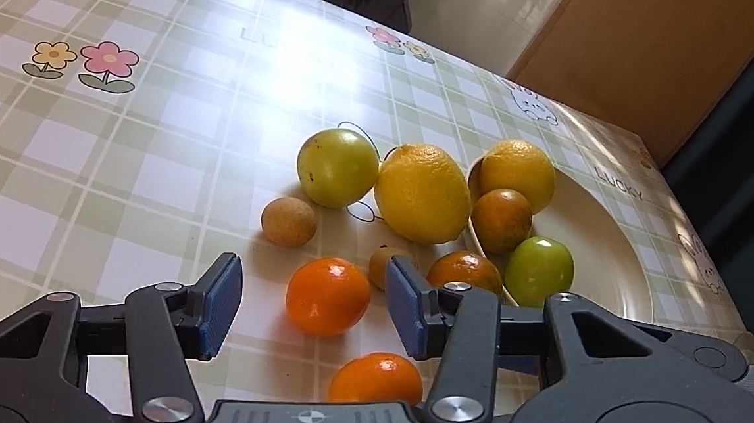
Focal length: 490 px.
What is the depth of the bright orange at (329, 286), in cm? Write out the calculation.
Physical size ≈ 3.9 cm
Opposite edges: (319, 338), (336, 257)
Size in the image = √((336 − 319)² + (338 − 257)²) = 83 px
Depth = focal length × physical size ÷ size in the image = 490 × 3.9 ÷ 83 = 23.0 cm
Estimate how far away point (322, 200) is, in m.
0.282
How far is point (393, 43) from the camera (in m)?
0.514
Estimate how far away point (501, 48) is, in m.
1.424
